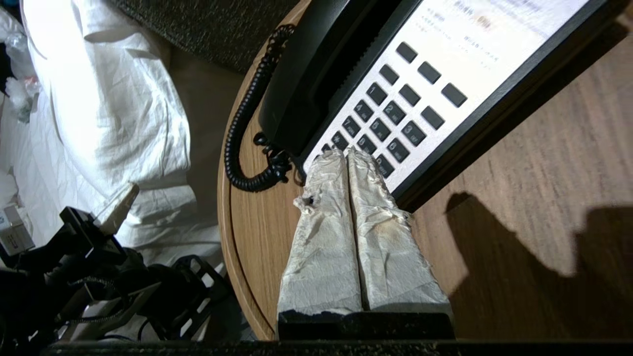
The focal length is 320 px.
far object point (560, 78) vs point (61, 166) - point (61, 166)
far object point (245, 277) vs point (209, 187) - point (209, 187)
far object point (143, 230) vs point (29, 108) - point (29, 108)
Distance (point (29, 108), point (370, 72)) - 1403 millimetres
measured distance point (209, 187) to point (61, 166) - 510 millimetres
